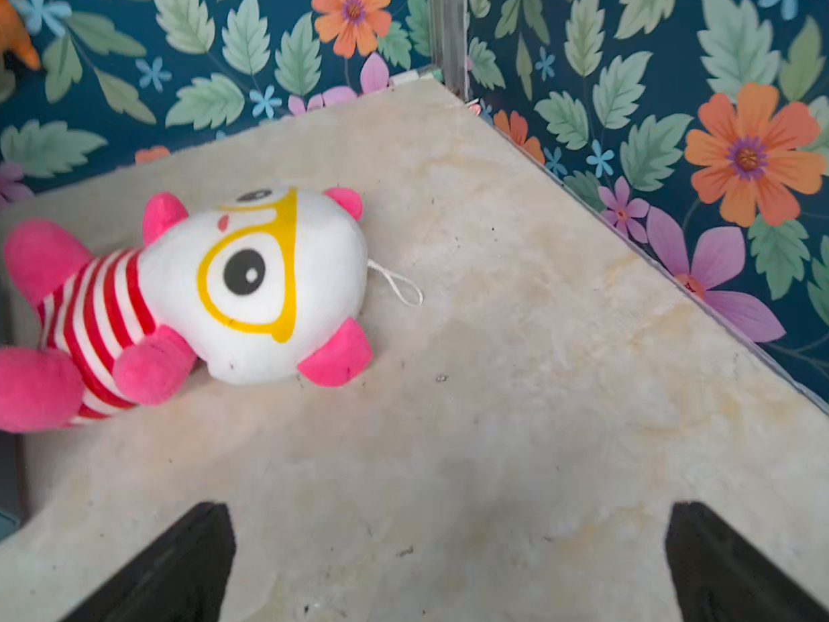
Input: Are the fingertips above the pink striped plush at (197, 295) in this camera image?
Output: No
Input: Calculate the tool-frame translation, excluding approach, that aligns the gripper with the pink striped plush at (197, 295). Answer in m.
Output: Left 0.125 meters, then down 0.024 meters
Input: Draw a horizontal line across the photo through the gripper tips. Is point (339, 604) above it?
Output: No
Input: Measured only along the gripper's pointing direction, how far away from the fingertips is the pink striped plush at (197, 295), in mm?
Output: 134 millimeters
